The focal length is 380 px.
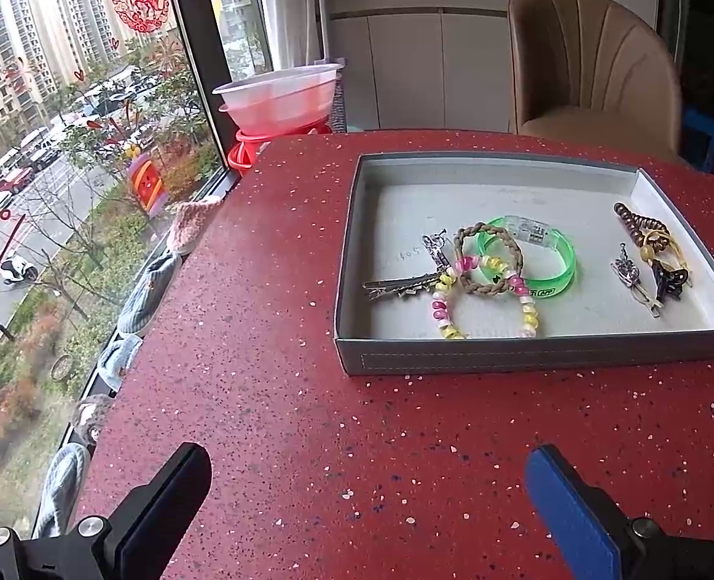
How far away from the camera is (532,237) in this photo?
27.1 cm

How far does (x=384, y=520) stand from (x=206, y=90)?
1.306 m

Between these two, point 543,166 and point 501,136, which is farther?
point 501,136

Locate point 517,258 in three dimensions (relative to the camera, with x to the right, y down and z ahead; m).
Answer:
(0.104, -0.023, 0.231)

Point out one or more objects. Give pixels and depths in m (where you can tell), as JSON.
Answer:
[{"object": "shallow grey tray", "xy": [542, 355], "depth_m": 0.189}, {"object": "braided brown ring", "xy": [486, 258]}, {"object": "pink-and-yellow bead bracelet", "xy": [443, 311]}, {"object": "green bangle", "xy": [554, 268]}, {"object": "brown spiral hair tie", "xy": [637, 222]}, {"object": "metal hair clip", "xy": [397, 287], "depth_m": 0.254}]

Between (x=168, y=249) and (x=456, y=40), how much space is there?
51.70 inches

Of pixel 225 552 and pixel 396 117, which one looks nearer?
pixel 225 552

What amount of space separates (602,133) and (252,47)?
1.328m

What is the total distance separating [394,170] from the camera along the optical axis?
343mm

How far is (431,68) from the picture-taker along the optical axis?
1376 mm

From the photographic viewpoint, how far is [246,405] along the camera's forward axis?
0.212 meters

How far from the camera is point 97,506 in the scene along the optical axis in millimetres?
168

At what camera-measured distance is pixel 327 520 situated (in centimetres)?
16.0

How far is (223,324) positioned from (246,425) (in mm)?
85

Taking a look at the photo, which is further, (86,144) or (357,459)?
(86,144)

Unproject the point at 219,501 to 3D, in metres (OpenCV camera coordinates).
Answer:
(-0.075, 0.111, 0.171)

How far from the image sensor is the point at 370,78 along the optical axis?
145.1 cm

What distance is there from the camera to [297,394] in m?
0.214
